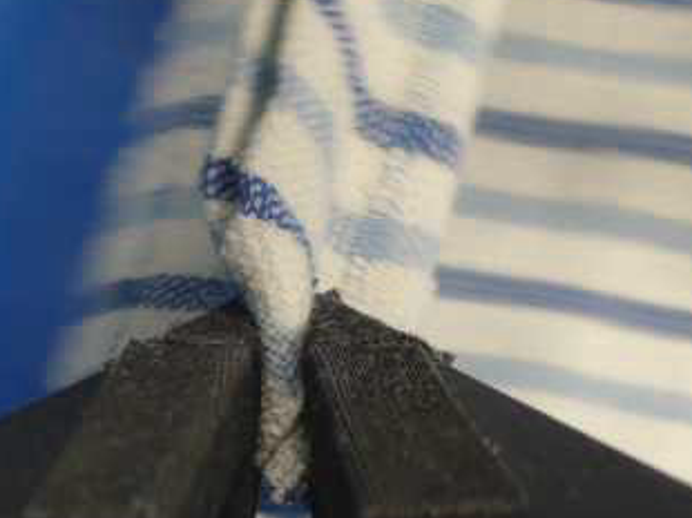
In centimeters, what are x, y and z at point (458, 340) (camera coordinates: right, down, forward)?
(1.5, 1.1, 19.5)

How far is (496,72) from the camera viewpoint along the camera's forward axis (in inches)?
8.06

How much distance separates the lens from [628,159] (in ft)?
0.660

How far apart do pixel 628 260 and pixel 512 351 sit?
0.021 meters

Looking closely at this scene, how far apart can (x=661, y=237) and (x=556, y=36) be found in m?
0.033

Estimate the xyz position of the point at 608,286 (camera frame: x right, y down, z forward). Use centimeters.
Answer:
(3.6, 0.4, 19.7)

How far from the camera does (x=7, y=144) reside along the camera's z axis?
206mm

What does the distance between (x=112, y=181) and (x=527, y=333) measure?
6.2 cm

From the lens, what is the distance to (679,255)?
7.77 inches

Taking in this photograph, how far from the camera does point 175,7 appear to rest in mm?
214

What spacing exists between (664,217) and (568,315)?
1.9cm

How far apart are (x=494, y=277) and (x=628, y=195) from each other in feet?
0.073

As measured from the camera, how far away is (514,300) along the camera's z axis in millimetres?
196

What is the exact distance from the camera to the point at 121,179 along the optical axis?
20.1cm

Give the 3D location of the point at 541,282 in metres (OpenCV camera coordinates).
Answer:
(0.027, 0.003, 0.197)

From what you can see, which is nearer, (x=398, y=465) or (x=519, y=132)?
(x=398, y=465)

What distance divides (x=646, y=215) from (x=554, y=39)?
0.029 metres

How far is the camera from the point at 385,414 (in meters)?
0.107

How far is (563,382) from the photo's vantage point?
193 mm
